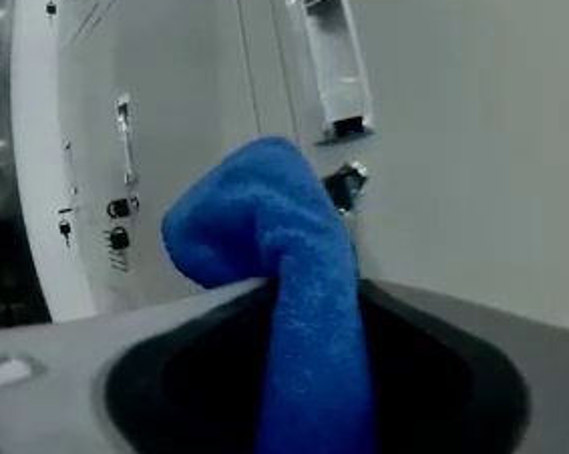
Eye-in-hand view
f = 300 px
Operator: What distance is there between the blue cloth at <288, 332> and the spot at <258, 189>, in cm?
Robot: 5.0 cm.
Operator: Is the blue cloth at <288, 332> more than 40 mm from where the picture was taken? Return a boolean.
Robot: True
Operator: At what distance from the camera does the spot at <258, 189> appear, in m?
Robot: 0.112 m.
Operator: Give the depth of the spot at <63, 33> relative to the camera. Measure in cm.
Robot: 48.9 cm.
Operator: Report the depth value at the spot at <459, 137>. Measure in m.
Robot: 0.134 m.
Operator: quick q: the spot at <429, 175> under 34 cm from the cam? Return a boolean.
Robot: True
